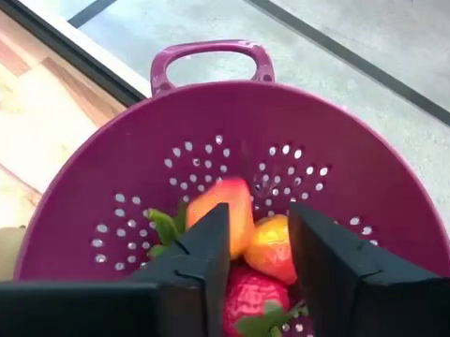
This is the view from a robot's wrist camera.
Determine the left-right offset of the purple colander located at (x=388, y=187) from the fingertips.
Should be 2.1 in to the right.
What distance separates the purple colander located at (x=388, y=187) from the camera?
5.1 in, roughly.
Say how the jaws should travel, in their own frame, to arrive at the red strawberry located at (x=252, y=295).
0.1 in to the left, 1.8 in down and 0.5 in forward in the hand's frame.
